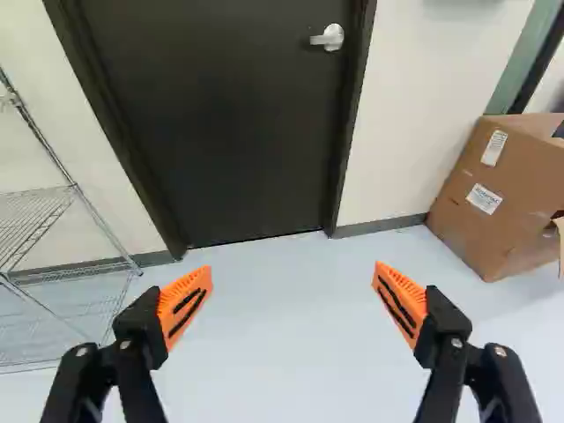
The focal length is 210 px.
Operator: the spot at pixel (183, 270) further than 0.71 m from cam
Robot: Yes.
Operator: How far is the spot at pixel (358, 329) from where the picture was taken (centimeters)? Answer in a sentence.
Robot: The depth of the spot at pixel (358, 329) is 93.3 cm.
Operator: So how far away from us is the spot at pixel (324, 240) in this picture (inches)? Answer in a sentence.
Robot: Seen from the camera, the spot at pixel (324, 240) lies at a depth of 52.6 in.
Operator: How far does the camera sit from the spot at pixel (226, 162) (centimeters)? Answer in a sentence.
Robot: Measured from the camera, the spot at pixel (226, 162) is 102.7 cm away.
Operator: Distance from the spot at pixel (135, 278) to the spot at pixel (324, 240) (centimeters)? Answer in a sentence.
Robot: The estimated distance from the spot at pixel (135, 278) to the spot at pixel (324, 240) is 108.5 cm.
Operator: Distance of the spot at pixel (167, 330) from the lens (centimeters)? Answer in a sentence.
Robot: In camera coordinates, the spot at pixel (167, 330) has a depth of 12.3 cm.
